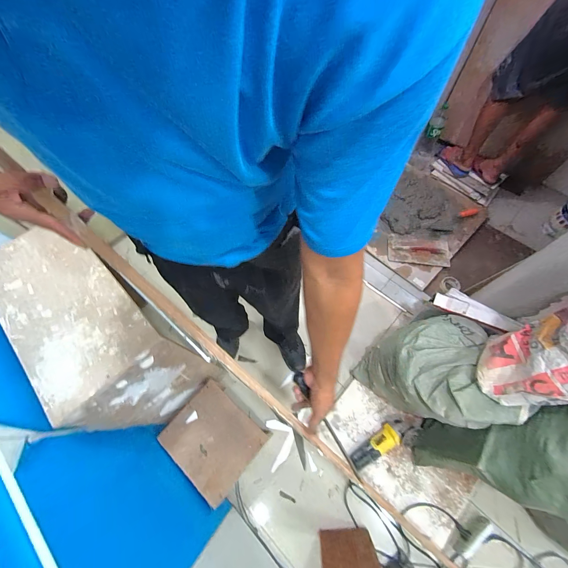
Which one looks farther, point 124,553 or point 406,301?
point 406,301

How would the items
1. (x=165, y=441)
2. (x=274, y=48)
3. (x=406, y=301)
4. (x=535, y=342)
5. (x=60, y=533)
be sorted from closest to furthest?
(x=274, y=48) → (x=60, y=533) → (x=535, y=342) → (x=165, y=441) → (x=406, y=301)

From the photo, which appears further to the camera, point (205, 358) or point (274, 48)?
point (205, 358)

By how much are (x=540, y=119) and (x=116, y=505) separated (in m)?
2.089

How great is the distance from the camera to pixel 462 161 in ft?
4.768

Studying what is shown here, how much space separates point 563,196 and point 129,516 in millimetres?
2298

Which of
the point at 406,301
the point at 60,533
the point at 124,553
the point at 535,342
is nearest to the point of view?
the point at 60,533

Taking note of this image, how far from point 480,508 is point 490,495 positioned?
0.204ft

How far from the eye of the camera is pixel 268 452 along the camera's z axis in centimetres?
109.8

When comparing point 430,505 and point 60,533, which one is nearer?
point 60,533

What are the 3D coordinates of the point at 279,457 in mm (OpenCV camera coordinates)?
(-19, 710, 1073)

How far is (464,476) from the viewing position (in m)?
1.010

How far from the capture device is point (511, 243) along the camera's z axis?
141.7cm

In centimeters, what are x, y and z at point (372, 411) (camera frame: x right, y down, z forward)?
(37.7, 54.3, 111.7)

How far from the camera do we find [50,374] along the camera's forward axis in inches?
24.76

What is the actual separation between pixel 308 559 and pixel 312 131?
1.307 m

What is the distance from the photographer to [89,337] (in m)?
0.669

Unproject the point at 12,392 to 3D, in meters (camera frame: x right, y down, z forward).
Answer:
(-0.610, 0.243, 0.591)

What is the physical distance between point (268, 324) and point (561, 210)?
1.627 meters

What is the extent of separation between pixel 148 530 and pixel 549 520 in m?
1.309

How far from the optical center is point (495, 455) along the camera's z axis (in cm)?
75.4

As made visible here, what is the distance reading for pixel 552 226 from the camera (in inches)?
55.07

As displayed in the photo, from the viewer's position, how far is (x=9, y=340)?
678 mm
